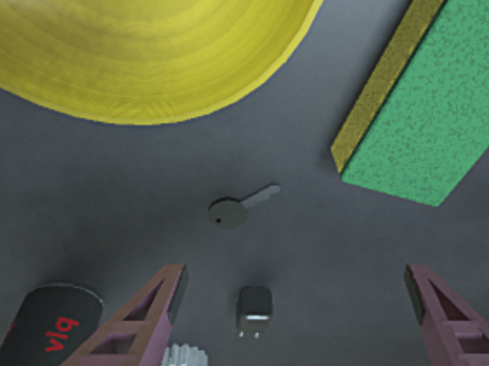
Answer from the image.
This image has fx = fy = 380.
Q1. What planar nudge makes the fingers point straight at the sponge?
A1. 6.9 cm to the right, 1.6 cm up

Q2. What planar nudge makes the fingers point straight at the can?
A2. 16.2 cm to the left, 13.7 cm down

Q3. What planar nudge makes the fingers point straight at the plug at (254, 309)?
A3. 3.3 cm to the left, 16.1 cm down

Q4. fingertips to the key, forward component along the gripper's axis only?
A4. Roughly 12.7 cm

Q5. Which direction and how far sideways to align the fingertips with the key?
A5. 3.9 cm to the left

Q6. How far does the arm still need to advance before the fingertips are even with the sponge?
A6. Roughly 10.1 cm

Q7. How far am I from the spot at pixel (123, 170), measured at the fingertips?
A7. Roughly 16.1 cm

